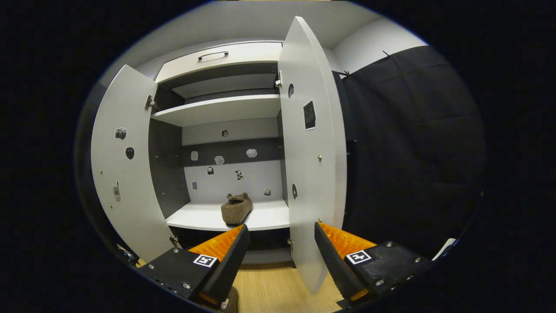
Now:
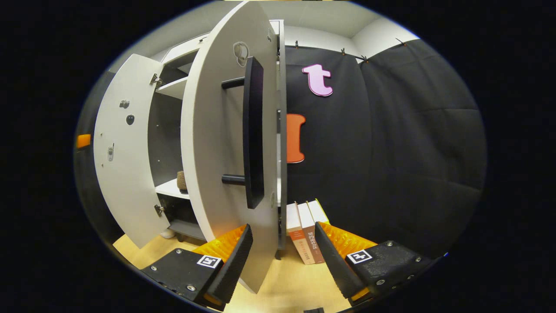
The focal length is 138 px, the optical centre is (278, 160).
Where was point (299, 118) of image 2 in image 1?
hidden
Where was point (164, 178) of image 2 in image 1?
[171, 210]
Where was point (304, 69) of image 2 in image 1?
hidden
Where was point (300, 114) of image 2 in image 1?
hidden
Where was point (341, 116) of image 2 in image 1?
hidden
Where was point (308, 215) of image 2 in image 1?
hidden
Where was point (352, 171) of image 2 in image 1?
hidden
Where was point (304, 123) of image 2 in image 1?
hidden
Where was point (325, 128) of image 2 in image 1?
hidden
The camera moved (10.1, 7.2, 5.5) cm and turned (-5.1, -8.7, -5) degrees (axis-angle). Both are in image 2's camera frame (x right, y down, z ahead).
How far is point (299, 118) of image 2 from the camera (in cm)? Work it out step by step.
Match in image 1: hidden, so can't triangulate
Estimated depth ≈ 76.5 cm
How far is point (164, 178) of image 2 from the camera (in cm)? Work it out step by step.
Match in image 1: (171, 210)
Lens distortion: too large to triangulate
Estimated depth ≈ 46.1 cm
